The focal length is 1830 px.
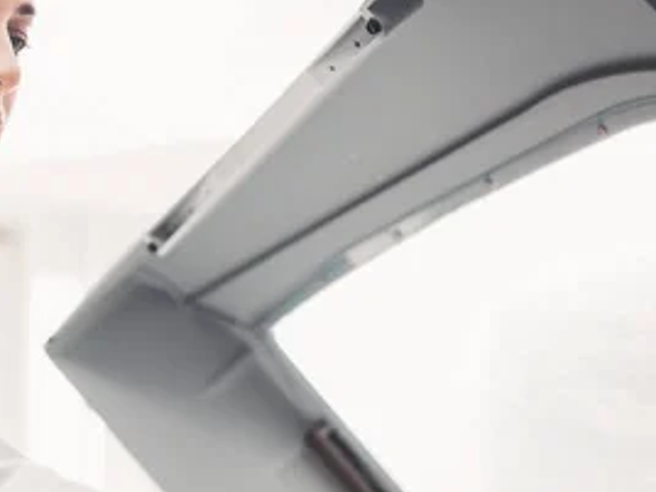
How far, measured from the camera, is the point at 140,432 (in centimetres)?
220

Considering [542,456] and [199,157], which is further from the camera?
[199,157]

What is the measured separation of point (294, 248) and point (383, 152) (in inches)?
10.4

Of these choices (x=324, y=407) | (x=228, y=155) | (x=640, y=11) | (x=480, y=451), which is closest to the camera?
(x=640, y=11)

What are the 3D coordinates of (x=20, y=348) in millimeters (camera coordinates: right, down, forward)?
(-1067, 356, 6318)

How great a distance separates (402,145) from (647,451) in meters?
1.84

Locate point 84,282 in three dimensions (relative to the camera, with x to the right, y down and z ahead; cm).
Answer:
(-85, 13, 637)

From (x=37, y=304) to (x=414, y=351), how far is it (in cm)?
403

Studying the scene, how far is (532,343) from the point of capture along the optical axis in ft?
10.7

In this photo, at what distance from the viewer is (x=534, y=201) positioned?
6.42 feet

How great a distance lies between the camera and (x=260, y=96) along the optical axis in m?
5.73

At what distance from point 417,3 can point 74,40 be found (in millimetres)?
4265

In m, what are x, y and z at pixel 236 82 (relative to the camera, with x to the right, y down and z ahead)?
(-0.29, -0.52, 5.80)

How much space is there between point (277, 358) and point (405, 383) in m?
0.26

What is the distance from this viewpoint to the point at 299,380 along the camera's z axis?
2.26 m

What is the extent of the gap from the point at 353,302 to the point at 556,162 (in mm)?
419

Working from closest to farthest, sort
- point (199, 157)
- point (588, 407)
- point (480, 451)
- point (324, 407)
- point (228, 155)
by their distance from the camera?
1. point (228, 155)
2. point (324, 407)
3. point (480, 451)
4. point (588, 407)
5. point (199, 157)

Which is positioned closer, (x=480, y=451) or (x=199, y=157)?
(x=480, y=451)

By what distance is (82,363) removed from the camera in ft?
7.10

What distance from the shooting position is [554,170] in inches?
73.9

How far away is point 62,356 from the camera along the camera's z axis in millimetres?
2161

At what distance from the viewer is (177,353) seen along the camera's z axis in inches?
86.2

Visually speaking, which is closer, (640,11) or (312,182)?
(640,11)
